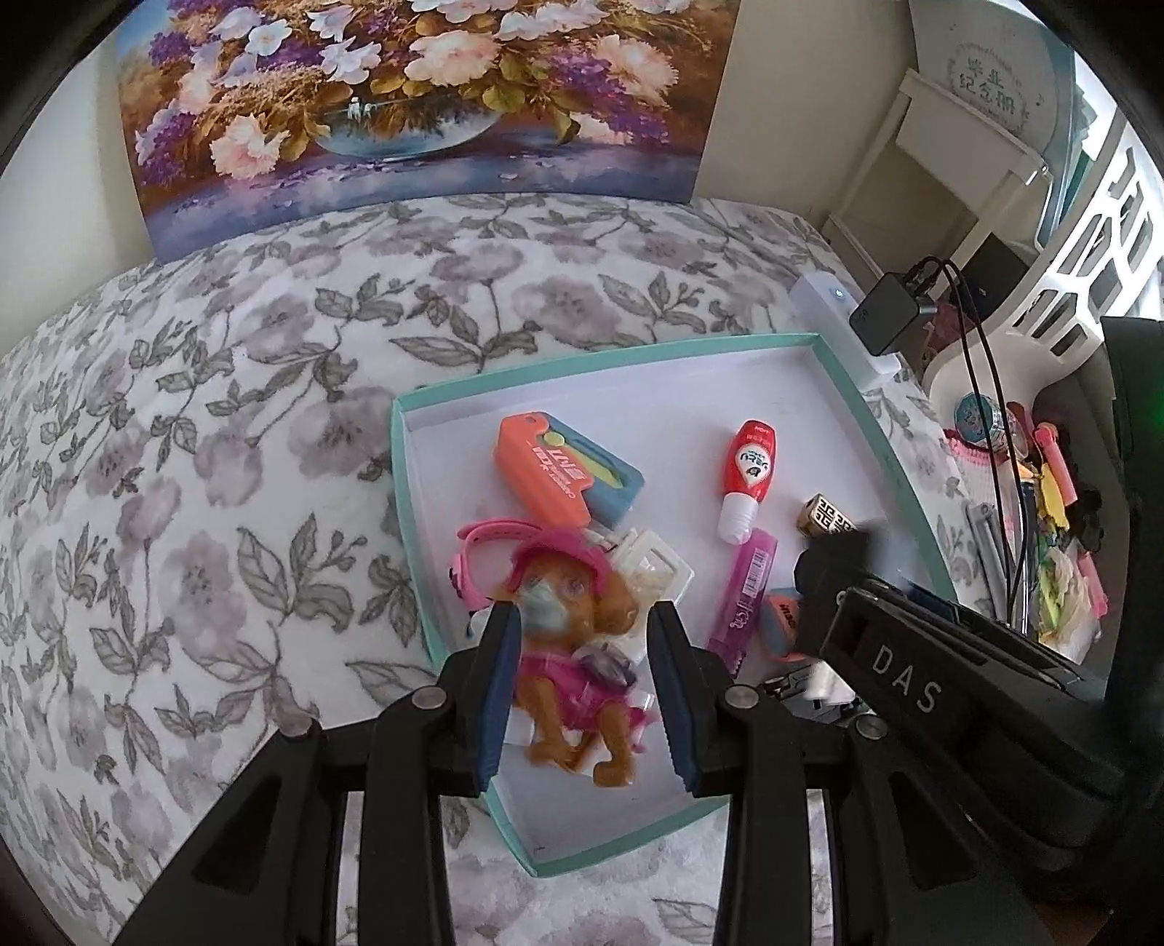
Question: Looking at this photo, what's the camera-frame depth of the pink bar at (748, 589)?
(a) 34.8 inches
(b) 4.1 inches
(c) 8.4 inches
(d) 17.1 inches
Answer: (c) 8.4 inches

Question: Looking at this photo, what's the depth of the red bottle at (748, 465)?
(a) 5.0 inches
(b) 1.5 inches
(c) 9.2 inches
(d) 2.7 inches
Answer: (c) 9.2 inches

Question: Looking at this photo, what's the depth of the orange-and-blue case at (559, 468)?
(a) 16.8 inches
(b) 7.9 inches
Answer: (b) 7.9 inches

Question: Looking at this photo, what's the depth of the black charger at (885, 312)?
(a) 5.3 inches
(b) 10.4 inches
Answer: (b) 10.4 inches

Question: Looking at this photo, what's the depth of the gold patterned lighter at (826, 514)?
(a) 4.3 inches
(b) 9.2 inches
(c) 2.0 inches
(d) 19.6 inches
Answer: (b) 9.2 inches

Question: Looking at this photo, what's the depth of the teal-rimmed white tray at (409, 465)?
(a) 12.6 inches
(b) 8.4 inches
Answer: (b) 8.4 inches

